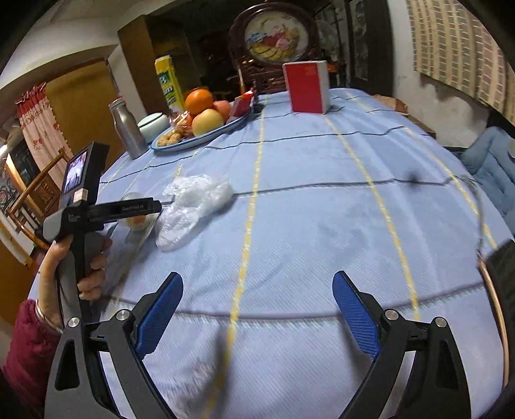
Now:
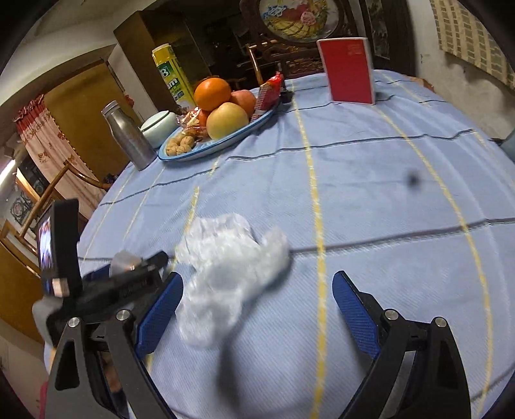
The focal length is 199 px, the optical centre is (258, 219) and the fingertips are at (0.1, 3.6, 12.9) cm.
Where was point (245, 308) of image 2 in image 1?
[201, 223]
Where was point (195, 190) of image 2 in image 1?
[178, 167]
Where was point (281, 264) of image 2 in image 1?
[226, 197]
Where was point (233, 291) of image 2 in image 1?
[195, 207]
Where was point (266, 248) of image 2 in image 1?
[218, 183]
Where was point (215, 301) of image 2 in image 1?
[183, 213]
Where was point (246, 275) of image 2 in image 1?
[204, 198]
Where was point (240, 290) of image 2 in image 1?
[200, 206]
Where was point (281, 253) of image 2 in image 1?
[227, 188]
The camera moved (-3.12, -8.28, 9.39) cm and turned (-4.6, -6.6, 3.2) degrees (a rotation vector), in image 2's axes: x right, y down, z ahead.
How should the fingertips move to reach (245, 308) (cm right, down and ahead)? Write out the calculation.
In image 1: (201, 223)
Lens distortion: small
Corrected for the turn = (201, 223) rotated by (4.6, 6.6, -3.2) degrees = (225, 210)
Disparity in y = 210 − 308 = -98 px
Pixels from centre = 210 − 219 = -9 px
Depth = (focal length × move down − pixels from centre × move ahead) / disparity = (199 × (-8.28) − (-9) × 9.39) / (-98) = (-1647.72 − (-84.51)) / (-98) = -1563.21 / (-98) = 16.0 cm
Right of the camera ≈ -1.1 cm
Down from the camera ≈ 7.7 cm
From the fingertips = (right, down, depth) − fingertips = (-1.1, 7.7, 16.0) − (0.1, 3.6, 12.9) = (-1.2, 4.1, 3.1) cm
Between the fingers? no
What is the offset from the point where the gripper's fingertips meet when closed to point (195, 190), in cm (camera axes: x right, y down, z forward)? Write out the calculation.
In image 1: (178, 167)
Lens distortion: too large to triangulate
Estimated depth ≈ 28.1 cm
Right of the camera ≈ -9.4 cm
Down from the camera ≈ -4.3 cm
From the fingertips = (right, down, depth) − fingertips = (-9.4, -4.3, 28.1) − (0.1, 3.6, 12.9) = (-9.5, -7.9, 15.2) cm
Between the fingers? no
